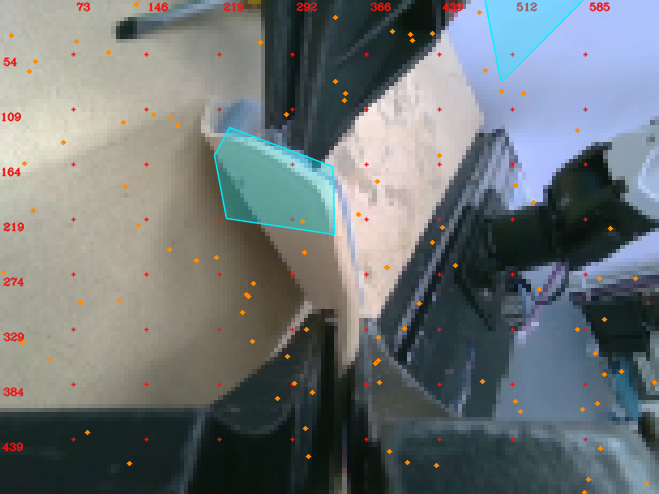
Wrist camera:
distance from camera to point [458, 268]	0.385 m
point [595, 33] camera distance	0.556 m
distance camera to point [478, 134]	0.579 m
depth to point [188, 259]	0.186 m
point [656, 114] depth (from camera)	0.568 m
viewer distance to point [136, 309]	0.164 m
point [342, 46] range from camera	0.157 m
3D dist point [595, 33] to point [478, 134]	0.204 m
